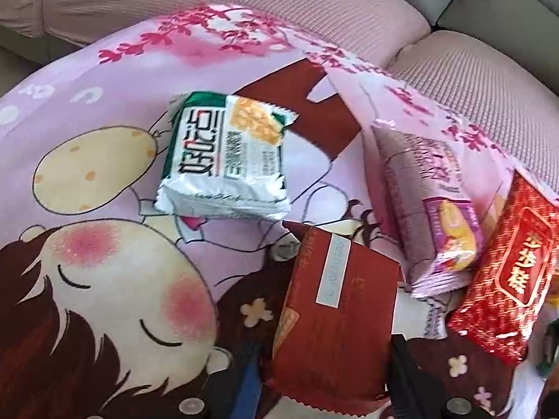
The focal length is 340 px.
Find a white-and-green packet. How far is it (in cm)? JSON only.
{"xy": [227, 160], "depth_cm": 13.4}
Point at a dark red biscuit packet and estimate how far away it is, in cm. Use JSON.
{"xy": [334, 319], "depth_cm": 11.4}
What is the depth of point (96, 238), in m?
0.123
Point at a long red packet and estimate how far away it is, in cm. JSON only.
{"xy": [513, 276], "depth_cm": 17.6}
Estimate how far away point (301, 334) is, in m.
0.109
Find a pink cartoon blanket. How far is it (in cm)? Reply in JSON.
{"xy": [48, 319], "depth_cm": 10.2}
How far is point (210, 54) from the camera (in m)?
0.212
